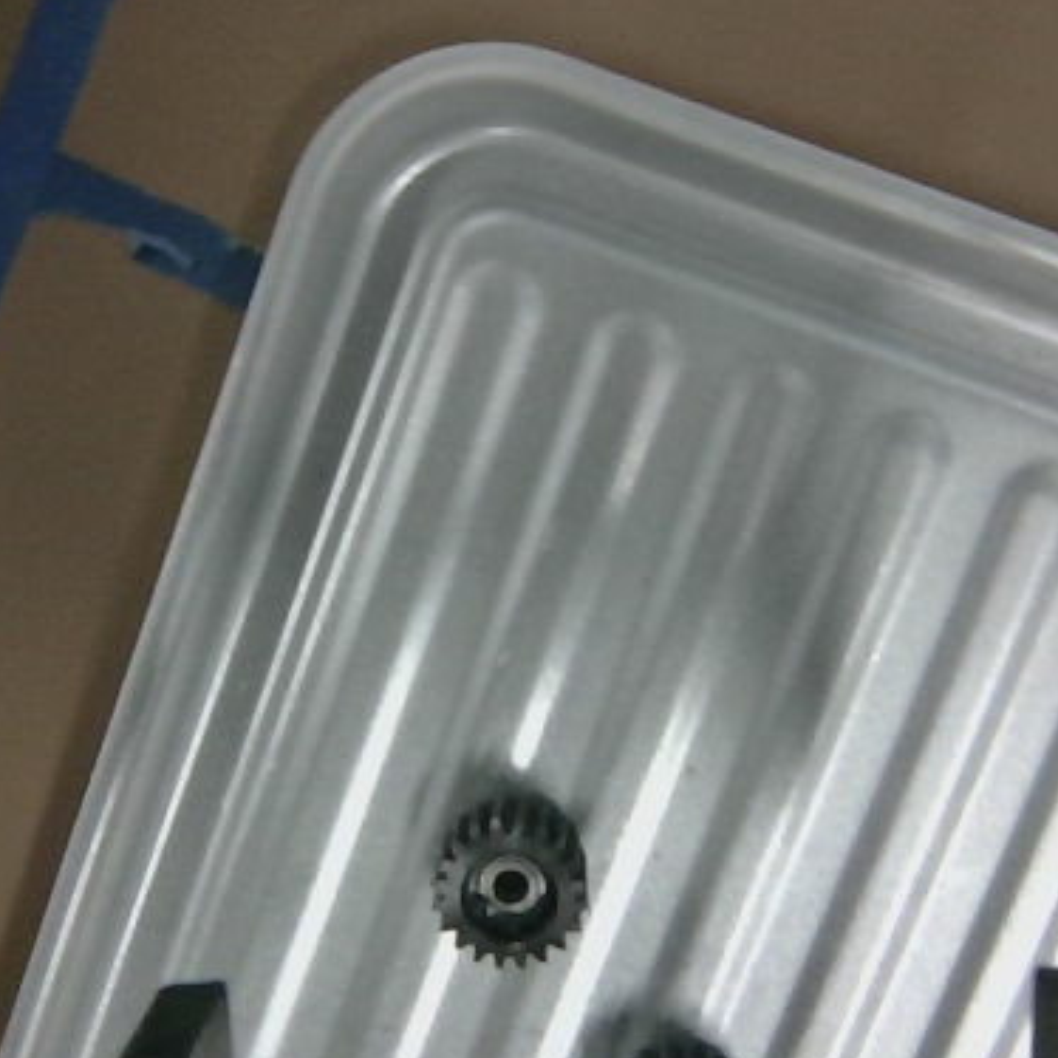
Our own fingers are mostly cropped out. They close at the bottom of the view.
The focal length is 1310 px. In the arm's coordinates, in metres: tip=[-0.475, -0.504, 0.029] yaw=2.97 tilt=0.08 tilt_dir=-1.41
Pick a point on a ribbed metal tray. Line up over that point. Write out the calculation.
Ribbed metal tray: pixel (932, 581)
Spot straight below the gripper: (615, 929)
Gap right in the image ~ 0.044 m
Gap up in the image ~ 0.050 m
Image right, in the arm's axes = (cos(yaw), sin(yaw)) = (cos(2.97), sin(2.97)) = (-0.985, 0.171)
Image up, in the arm's axes = (-sin(yaw), cos(yaw)) = (-0.171, -0.985)
Move = gap right * image right + gap up * image up = 0.044 * (-0.985, 0.171) + 0.050 * (-0.171, -0.985) = (-0.052, -0.042) m
Target = tip + move = (-0.475, -0.504) + (-0.052, -0.042) = (-0.527, -0.546) m
Distance to move = sqrt((-0.052)**2 + (-0.042)**2) = 0.067 m
Lined up to begin with (within 0.02 m)? 0.067 >= 0.02, so no
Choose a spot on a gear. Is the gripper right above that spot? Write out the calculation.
Gear: pixel (510, 892)
Spot straight below the gripper: (615, 929)
Gap right in the image ~ -0.015 m
Gap up in the image ~ 0.009 m
Image right, in the arm's axes = (cos(yaw), sin(yaw)) = (cos(2.97), sin(2.97)) = (-0.985, 0.171)
Image up, in the arm's axes = (-sin(yaw), cos(yaw)) = (-0.171, -0.985)
Move = gap right * image right + gap up * image up = -0.015 * (-0.985, 0.171) + 0.009 * (-0.171, -0.985) = (0.013, -0.011) m
Target = tip + move = (-0.475, -0.504) + (0.013, -0.011) = (-0.462, -0.515) m
Distance to move = sqrt(0.013**2 + (-0.011)**2) = 0.017 m
Lined up (within 0.02 m)? 0.017 < 0.02, so yes
